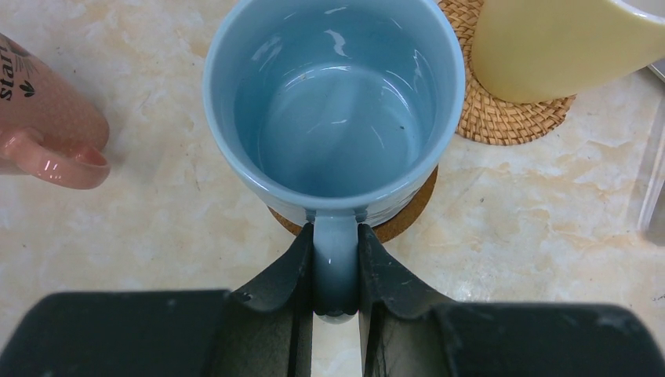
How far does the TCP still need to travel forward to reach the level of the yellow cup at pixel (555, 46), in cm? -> 4.9 centimeters
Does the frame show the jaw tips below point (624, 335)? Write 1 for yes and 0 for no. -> 0
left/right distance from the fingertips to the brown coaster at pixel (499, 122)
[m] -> 0.100 meters right
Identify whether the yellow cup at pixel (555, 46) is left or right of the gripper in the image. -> right
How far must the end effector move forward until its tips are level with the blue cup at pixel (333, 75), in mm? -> 65 millimeters
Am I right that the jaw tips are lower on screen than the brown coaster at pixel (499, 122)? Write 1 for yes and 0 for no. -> 1
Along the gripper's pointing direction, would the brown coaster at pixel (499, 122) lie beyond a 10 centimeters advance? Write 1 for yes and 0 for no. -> 0
